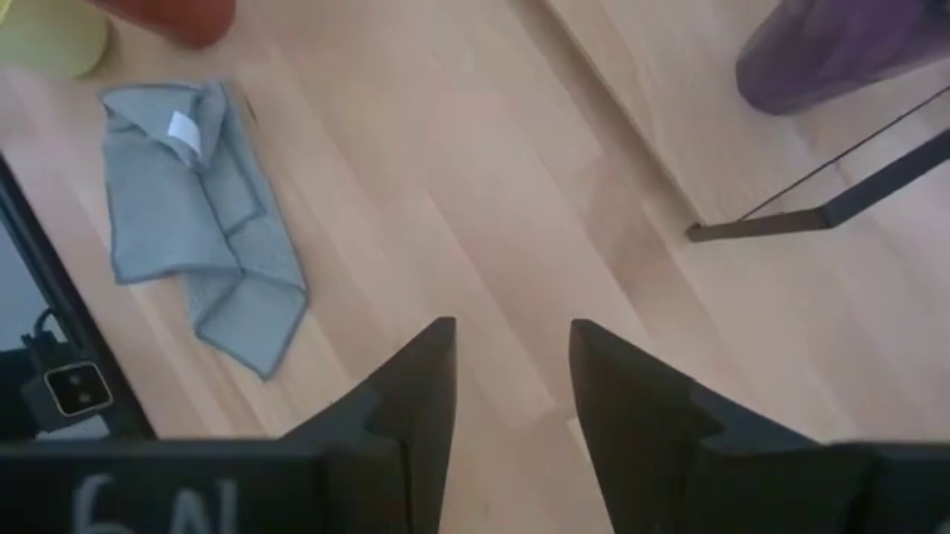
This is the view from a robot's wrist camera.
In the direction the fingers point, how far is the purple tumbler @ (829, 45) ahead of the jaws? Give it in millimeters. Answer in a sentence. In the gripper's forward direction, the gap from the tips to the purple tumbler @ (829, 45) measures 163 millimeters.
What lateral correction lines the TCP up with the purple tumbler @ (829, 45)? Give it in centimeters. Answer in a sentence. The arm's lateral step to align the jaws with the purple tumbler @ (829, 45) is 16.6 centimeters to the right.
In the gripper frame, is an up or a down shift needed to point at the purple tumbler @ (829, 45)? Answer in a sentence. For pointing at the purple tumbler @ (829, 45), the required vertical shift in the gripper's own frame is up.
